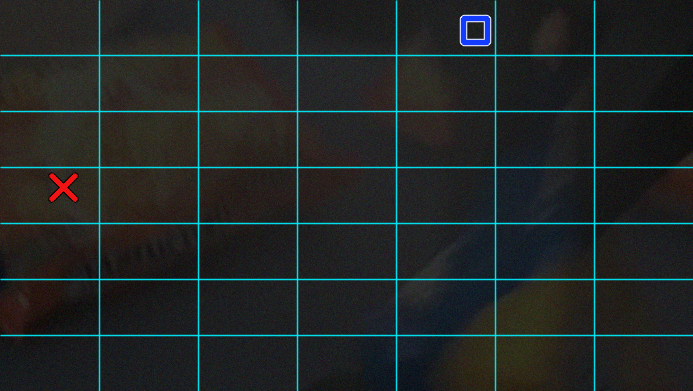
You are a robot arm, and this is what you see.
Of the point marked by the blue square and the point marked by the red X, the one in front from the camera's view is the point marked by the blue square.
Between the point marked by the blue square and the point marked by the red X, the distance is 15.3 cm.
